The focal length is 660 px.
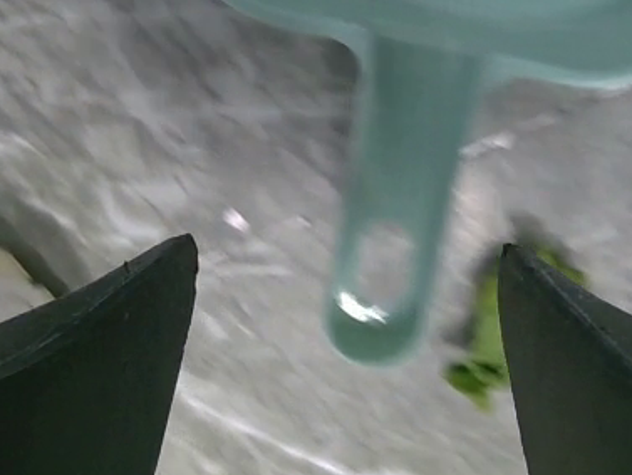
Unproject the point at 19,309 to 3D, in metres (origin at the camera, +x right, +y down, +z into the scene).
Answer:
(-0.087, 0.021, 0.203)

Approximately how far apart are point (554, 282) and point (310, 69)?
96mm

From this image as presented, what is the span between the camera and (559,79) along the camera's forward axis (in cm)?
16.1

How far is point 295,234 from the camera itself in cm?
20.8

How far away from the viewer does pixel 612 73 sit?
15.6 centimetres

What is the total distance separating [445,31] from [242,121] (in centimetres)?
6.4

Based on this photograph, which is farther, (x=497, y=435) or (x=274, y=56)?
(x=497, y=435)

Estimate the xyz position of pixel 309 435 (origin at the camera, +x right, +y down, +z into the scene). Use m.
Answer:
(-0.002, 0.073, 0.251)

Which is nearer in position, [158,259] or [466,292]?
[158,259]

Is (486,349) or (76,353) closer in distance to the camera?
(76,353)

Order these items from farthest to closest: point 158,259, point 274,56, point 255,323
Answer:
point 255,323 > point 274,56 > point 158,259

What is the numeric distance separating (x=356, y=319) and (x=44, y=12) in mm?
132

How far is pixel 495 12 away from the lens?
166 mm

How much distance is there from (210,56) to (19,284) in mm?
92

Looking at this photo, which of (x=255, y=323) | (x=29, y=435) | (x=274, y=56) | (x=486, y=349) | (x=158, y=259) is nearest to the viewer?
(x=29, y=435)

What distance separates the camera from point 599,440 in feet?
0.284

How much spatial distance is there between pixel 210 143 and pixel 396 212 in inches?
2.34

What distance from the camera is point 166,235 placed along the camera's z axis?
0.708 feet

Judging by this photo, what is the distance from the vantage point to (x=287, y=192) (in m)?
0.202

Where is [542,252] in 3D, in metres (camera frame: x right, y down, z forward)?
(0.070, 0.005, 0.199)

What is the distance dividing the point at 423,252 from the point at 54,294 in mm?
127

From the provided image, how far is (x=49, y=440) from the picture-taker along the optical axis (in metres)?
0.092

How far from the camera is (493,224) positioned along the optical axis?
19.7 cm
